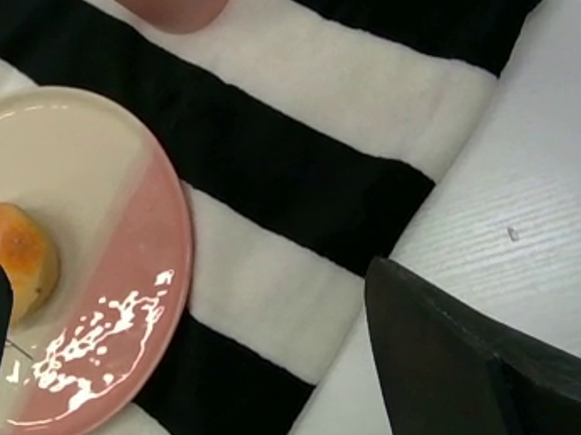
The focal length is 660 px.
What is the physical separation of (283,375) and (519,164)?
6.00 inches

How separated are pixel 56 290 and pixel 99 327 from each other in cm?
3.5

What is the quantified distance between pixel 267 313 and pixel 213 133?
0.334ft

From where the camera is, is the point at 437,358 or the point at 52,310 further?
the point at 52,310

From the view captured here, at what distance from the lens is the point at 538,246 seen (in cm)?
32.2

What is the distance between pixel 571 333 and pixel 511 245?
4.6 centimetres

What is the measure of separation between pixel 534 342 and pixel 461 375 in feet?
0.043

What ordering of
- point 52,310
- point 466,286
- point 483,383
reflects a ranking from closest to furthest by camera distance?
point 483,383
point 466,286
point 52,310

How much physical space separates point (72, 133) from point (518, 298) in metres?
0.254

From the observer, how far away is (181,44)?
0.378 meters

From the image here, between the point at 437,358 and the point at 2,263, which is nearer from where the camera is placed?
the point at 437,358

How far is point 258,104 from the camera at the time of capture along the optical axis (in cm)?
35.8

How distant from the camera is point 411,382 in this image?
0.121m

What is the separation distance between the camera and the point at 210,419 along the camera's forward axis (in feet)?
1.089

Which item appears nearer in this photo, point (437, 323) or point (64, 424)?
point (437, 323)

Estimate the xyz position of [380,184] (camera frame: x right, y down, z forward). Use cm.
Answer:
(4.4, -1.6, 33.4)

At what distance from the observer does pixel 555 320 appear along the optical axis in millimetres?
314

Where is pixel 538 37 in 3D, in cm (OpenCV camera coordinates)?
(12.1, -8.9, 33.9)

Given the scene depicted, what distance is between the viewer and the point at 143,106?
0.370 metres

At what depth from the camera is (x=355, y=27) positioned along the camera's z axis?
1.157ft

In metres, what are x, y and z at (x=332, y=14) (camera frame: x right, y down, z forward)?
(0.022, -0.109, 0.357)

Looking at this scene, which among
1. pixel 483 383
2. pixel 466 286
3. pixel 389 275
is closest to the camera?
pixel 483 383

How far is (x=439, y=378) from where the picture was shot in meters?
0.107
